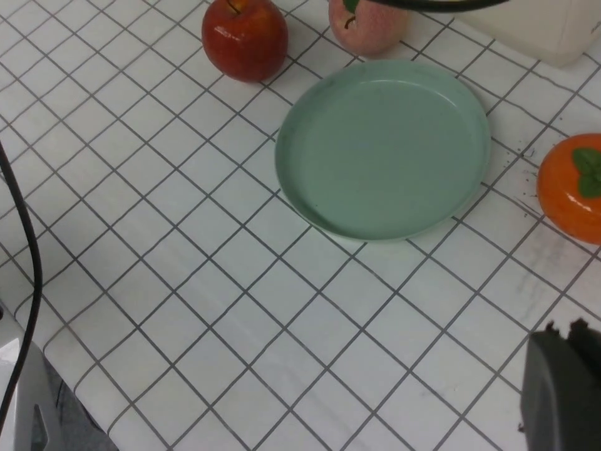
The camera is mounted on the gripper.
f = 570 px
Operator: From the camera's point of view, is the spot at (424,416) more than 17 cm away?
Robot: Yep
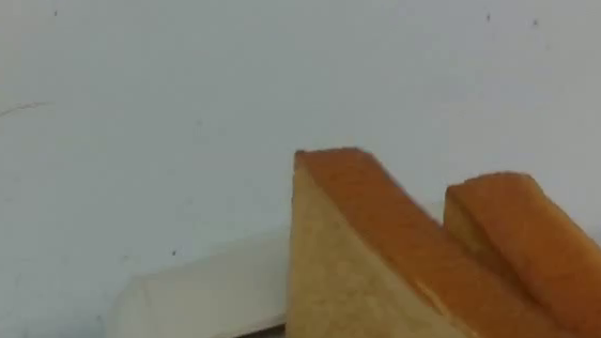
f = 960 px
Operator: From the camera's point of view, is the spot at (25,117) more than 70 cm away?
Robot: Nope
